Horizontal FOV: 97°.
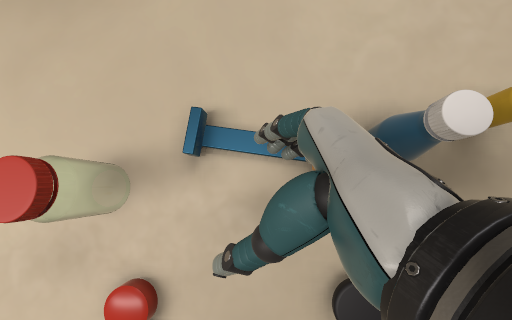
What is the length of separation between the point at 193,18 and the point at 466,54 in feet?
1.224

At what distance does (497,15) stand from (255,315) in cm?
49.3

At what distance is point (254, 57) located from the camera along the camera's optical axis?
31.9cm

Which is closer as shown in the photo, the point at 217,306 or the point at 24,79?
the point at 217,306

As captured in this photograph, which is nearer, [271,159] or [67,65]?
[271,159]

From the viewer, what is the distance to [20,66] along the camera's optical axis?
35.0 cm

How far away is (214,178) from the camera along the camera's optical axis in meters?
0.303

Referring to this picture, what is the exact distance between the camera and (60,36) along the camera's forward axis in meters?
0.350

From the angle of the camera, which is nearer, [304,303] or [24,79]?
[304,303]

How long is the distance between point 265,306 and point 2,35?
0.565m

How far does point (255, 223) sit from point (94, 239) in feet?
0.722

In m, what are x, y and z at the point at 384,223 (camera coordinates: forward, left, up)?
(0.069, -0.039, -0.019)

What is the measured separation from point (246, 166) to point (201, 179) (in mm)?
63

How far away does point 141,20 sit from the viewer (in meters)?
0.341

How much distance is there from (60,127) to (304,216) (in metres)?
0.392

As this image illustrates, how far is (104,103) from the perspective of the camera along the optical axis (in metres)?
0.330

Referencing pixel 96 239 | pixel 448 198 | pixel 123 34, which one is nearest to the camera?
pixel 448 198

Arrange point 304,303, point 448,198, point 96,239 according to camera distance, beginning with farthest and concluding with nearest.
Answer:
point 96,239, point 304,303, point 448,198

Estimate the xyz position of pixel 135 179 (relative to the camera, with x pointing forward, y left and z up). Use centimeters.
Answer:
(31.2, 16.6, -2.7)

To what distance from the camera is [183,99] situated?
320 millimetres

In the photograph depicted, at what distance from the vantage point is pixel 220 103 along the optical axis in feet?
1.033

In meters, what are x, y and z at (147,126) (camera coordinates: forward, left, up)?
(0.320, 0.153, 0.047)

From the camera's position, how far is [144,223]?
0.304 metres
